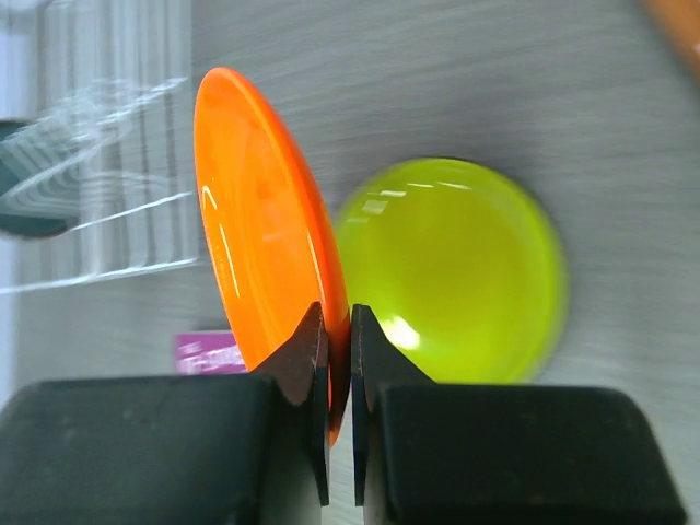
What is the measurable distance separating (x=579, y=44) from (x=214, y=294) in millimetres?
338

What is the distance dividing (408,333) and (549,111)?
0.155 m

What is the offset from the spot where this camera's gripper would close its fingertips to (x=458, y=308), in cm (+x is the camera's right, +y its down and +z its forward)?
(6.7, 1.0, 10.7)

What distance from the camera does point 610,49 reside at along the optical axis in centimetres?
22.5

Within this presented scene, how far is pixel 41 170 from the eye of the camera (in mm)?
511

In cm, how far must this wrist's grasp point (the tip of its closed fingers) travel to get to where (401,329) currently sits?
13.4

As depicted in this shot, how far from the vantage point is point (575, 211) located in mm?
234

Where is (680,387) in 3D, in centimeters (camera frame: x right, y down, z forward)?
(16.1, 6.2, 20.8)

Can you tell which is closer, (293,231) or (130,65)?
(293,231)

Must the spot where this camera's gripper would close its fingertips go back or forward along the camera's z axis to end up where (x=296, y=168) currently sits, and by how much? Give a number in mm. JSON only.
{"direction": "back", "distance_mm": 34}

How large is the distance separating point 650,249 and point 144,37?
0.516m

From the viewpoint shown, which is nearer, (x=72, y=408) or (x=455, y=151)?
(x=72, y=408)

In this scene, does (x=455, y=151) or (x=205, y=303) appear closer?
(x=455, y=151)

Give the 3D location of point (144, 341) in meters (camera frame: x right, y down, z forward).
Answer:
(-0.225, 0.087, 0.463)

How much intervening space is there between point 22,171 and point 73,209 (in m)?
0.068

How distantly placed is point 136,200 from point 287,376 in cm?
46.3

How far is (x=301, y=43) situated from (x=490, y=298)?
0.251 meters

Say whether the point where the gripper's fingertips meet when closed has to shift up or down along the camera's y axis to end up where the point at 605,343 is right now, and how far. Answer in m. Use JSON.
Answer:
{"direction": "down", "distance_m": 0.026}

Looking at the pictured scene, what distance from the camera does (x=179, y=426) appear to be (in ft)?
0.106

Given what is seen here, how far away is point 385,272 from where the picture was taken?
0.932 feet

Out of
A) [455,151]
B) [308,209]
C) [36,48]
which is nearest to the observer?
[308,209]

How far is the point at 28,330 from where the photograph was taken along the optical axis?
0.632 metres

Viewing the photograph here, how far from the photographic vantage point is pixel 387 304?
28.2 cm

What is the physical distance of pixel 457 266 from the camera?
25.9 cm

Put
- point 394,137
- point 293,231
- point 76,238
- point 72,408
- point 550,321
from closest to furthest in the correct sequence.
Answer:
1. point 72,408
2. point 293,231
3. point 550,321
4. point 394,137
5. point 76,238

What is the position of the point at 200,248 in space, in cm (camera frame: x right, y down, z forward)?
(-14.5, -1.3, 41.2)

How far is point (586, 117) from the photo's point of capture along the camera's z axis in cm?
23.1
